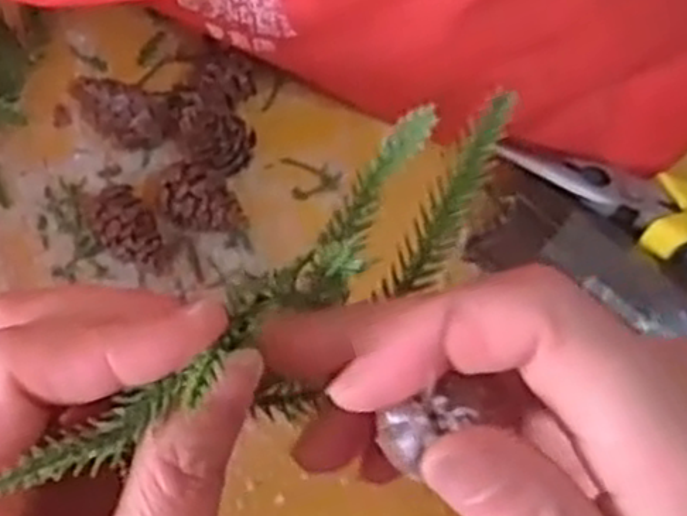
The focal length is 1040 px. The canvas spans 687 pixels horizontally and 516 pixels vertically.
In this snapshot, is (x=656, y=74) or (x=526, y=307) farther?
(x=656, y=74)

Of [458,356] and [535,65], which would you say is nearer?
[458,356]

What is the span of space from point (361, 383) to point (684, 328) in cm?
22.2

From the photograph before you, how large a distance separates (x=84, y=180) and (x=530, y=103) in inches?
6.47

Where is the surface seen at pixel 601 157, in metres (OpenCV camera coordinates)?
(0.093, -0.036, 0.398)

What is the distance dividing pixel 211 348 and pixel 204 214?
7.58 inches

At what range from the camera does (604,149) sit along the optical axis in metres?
0.397

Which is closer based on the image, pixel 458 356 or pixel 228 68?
pixel 458 356

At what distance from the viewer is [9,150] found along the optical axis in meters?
0.389

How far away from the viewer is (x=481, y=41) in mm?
348

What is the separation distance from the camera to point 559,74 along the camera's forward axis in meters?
0.368

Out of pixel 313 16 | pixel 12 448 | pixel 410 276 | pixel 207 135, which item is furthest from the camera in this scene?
pixel 207 135

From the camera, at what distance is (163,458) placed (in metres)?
0.190

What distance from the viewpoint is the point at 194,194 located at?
0.374 m

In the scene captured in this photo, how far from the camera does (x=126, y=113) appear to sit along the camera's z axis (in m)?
0.381

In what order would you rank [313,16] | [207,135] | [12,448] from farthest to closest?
[207,135] → [313,16] → [12,448]

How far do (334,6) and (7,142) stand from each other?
0.140m

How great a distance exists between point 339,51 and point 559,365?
19.9cm

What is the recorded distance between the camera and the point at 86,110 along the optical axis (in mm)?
395

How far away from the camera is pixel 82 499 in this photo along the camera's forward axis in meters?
0.198

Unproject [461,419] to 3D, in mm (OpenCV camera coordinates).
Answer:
(21, 30, 192)

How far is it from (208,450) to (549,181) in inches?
9.24

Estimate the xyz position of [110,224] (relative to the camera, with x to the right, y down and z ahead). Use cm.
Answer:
(-8.4, -1.2, 36.9)
